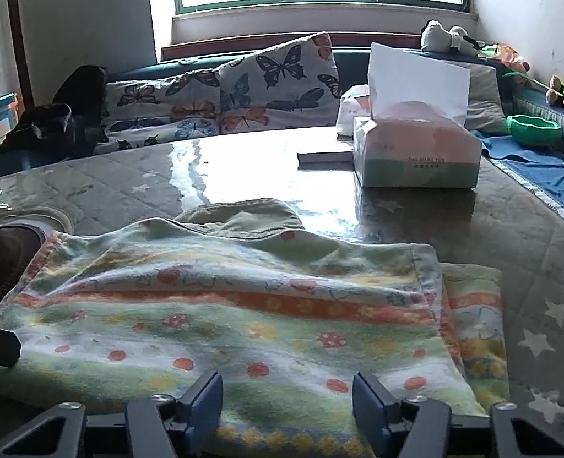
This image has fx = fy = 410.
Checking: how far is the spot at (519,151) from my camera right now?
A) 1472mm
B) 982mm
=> A
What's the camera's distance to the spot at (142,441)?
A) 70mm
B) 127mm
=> A
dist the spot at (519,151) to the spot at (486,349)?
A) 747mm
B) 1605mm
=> B
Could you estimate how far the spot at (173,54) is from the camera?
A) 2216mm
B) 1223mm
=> A
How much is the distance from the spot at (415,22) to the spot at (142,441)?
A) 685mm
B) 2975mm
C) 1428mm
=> B
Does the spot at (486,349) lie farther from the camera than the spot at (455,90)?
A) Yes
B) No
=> B
